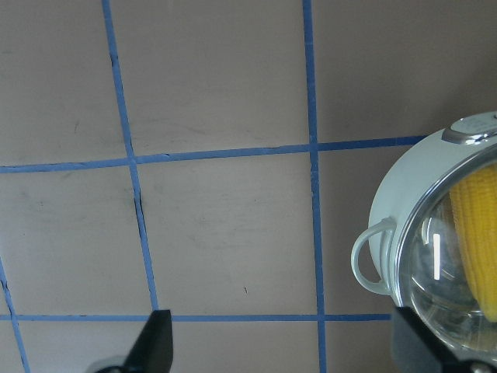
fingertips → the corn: 28.0 cm.
